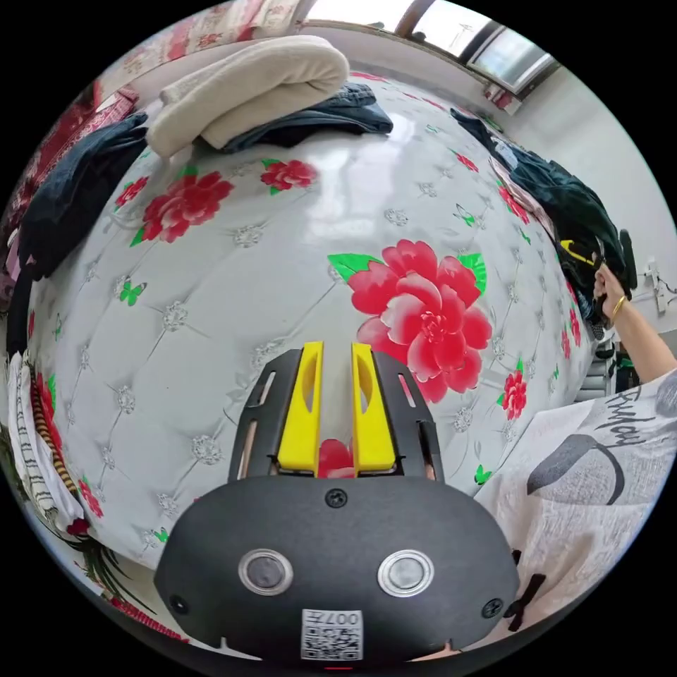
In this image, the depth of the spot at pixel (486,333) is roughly 24 cm.
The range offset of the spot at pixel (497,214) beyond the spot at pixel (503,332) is 6 cm.
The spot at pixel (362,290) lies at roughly 21 cm from the camera.
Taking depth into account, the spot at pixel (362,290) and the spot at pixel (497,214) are 42 cm apart.
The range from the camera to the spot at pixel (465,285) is 24 cm.
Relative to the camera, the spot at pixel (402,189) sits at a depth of 25 cm.
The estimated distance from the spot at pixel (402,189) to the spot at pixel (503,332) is 28 cm.
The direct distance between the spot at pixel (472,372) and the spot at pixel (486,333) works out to 7 cm.
